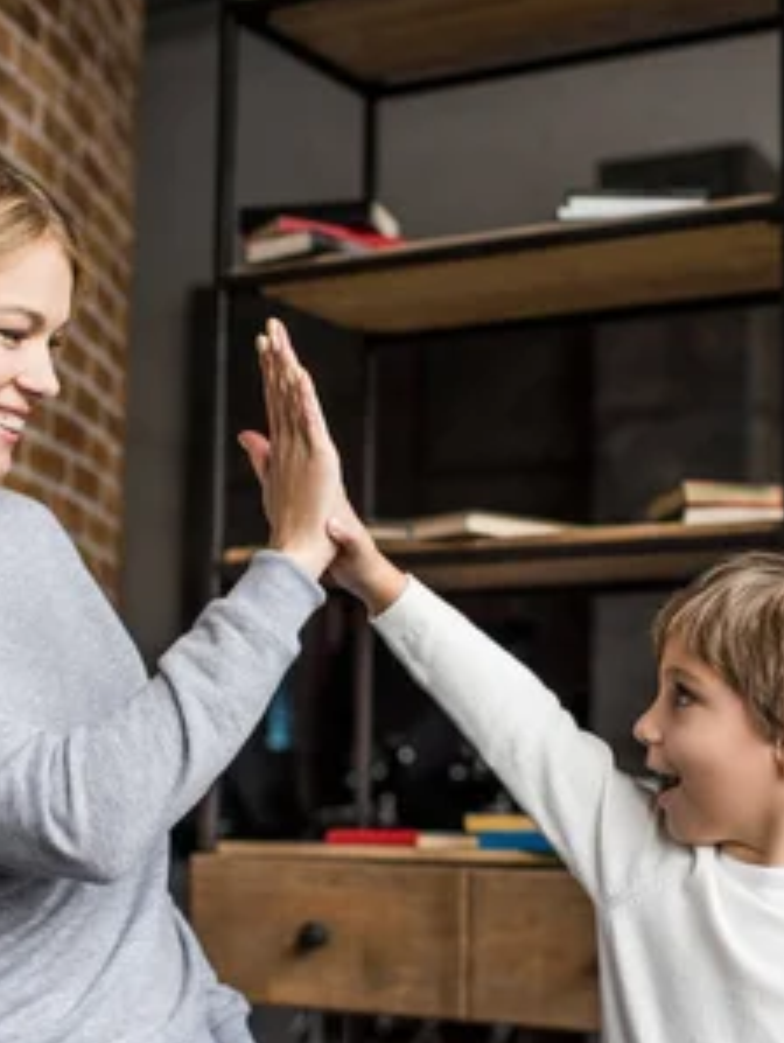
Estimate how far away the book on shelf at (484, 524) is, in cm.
257.0
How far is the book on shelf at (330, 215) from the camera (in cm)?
279.9
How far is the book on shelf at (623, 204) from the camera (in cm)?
253.3
